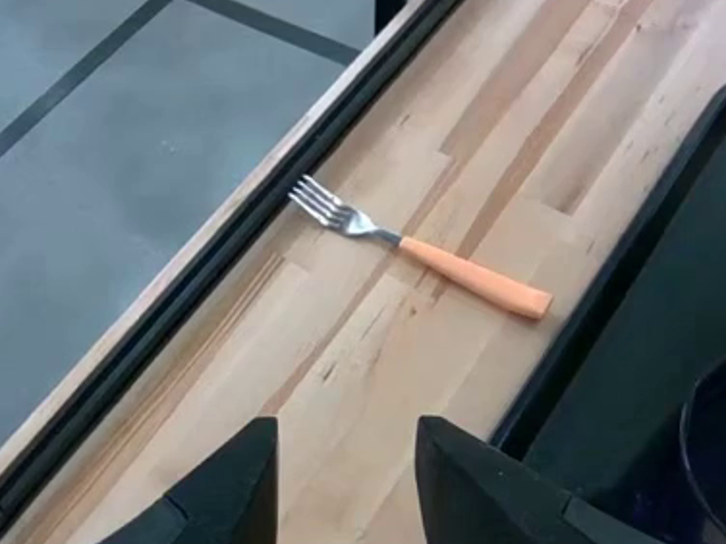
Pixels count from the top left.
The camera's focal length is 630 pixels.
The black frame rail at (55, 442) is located 34.9 cm from the end effector's fingertips.
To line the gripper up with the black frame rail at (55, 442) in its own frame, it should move 17.1 cm to the left and 14.8 cm down.
